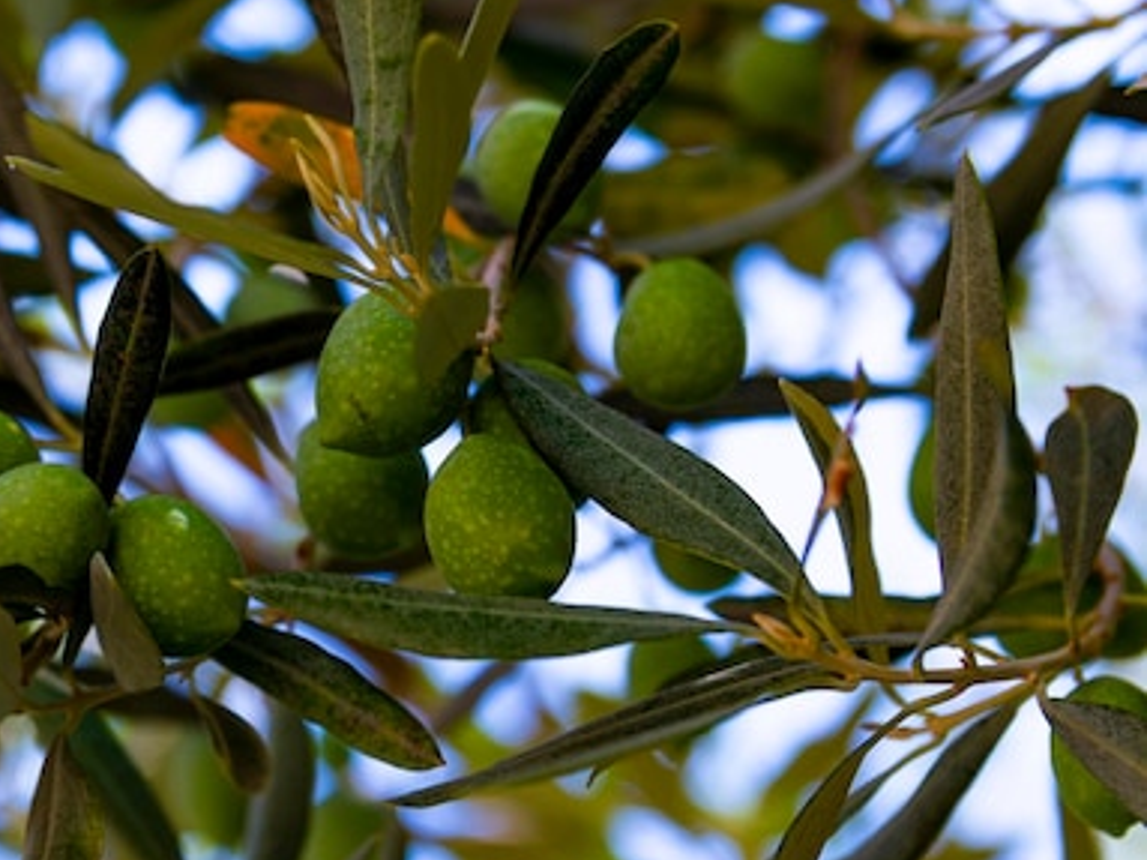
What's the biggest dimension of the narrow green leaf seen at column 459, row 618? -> 2.2 inches
